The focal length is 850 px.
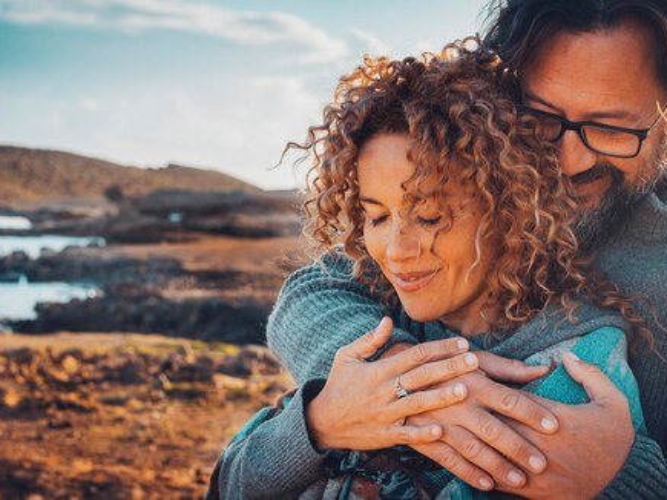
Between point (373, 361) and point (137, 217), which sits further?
point (137, 217)

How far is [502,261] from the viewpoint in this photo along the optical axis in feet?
9.02

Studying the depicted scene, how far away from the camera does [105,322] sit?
51.9 feet

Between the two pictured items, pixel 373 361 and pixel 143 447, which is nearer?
pixel 373 361

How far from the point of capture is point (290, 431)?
8.47 feet

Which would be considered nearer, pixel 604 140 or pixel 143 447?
pixel 604 140

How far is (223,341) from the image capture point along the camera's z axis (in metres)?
14.2

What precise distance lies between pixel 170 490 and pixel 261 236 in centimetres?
2610

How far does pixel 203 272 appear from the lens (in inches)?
858

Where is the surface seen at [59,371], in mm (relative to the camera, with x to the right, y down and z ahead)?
(-2801, 1244, 8609)

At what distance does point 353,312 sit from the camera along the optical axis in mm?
3023

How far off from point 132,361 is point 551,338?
7.26m

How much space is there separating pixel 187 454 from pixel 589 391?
15.8ft

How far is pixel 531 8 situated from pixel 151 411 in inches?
229

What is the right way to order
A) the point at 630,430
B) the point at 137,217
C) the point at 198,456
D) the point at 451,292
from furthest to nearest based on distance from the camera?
the point at 137,217 > the point at 198,456 > the point at 451,292 > the point at 630,430

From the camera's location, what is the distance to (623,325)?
8.61 feet

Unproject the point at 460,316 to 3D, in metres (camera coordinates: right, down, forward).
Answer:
(0.44, 0.23, 2.93)

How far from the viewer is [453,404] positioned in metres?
2.28

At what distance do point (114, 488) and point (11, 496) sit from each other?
638 millimetres

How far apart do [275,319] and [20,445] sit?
12.6ft

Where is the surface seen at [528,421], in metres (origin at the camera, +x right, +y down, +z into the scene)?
(0.50, 0.44, 2.17)

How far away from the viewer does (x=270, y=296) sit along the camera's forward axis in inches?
649

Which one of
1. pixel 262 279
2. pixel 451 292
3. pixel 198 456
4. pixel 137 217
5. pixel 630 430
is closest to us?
pixel 630 430
